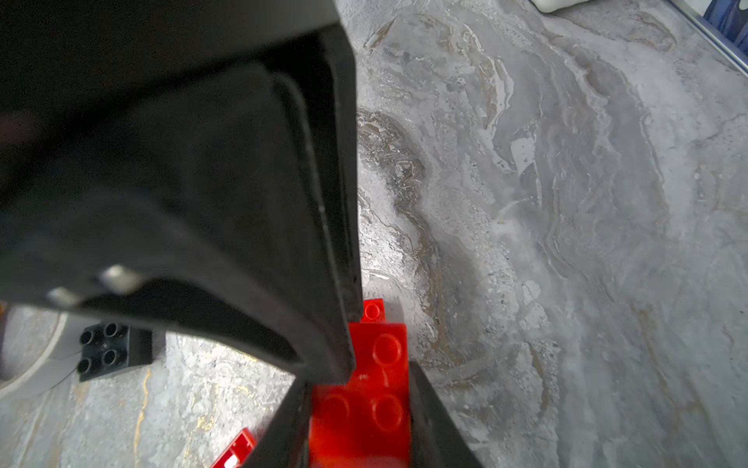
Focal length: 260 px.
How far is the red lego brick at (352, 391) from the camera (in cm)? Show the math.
Real size ≈ 3.0 cm
Endpoints: (312, 392), (407, 390)
Size in pixels = √((407 − 312)² + (392 − 390)²) = 95 px
Distance = focal length × real size ÷ size in pixels = 260 × 3.0 ÷ 95 = 8.2 cm
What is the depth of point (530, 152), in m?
0.217
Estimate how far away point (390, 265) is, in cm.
19.3
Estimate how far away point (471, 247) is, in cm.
19.4
